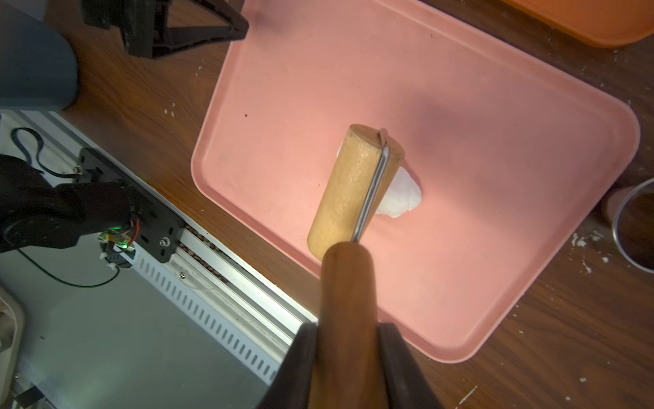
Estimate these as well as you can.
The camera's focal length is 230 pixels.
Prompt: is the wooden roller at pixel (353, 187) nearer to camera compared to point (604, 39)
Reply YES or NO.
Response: YES

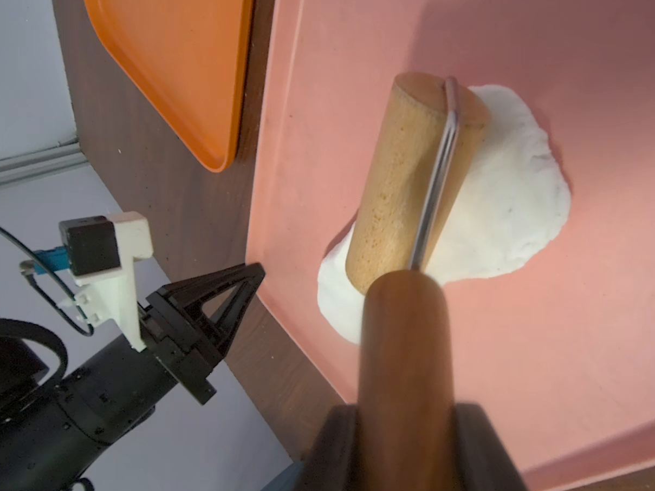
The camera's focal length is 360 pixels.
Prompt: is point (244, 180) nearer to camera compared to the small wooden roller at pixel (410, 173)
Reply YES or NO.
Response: NO

